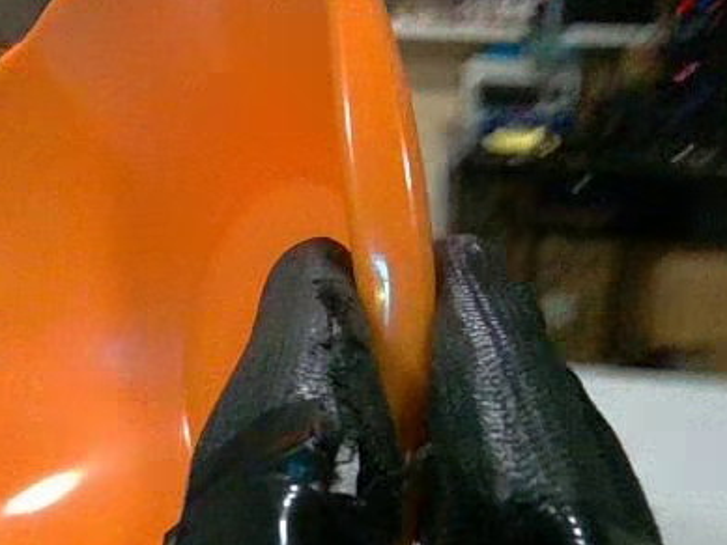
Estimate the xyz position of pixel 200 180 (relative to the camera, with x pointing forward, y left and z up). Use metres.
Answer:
(0.184, 0.041, 0.023)

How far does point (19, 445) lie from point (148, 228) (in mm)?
70

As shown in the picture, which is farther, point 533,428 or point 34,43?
point 34,43

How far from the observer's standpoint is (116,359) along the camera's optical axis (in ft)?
0.69

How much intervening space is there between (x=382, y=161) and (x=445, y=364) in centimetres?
2.3

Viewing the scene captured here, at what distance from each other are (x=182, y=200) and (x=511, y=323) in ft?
0.44

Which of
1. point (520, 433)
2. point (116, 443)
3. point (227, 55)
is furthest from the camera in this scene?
point (116, 443)

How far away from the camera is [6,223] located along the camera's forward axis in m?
0.20

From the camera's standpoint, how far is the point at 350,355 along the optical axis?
6.7 cm

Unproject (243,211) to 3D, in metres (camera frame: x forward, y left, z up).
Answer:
(0.179, 0.029, 0.014)

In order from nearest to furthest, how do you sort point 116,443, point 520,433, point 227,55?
point 520,433
point 227,55
point 116,443

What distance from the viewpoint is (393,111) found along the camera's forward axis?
0.270ft

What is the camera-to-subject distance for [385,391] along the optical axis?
0.07 metres

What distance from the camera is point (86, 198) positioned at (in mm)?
203

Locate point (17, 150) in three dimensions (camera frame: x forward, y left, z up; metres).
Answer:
(0.198, 0.094, 0.033)

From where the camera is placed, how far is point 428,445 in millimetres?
72

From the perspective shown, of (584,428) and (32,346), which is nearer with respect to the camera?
(584,428)

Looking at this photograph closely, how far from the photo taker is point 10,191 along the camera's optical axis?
20.2 cm

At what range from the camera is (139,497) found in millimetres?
197

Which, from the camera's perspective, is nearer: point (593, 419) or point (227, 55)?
point (593, 419)

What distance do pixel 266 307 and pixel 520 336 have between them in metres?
0.03

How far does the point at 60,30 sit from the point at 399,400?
0.478 feet

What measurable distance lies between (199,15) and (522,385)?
117mm
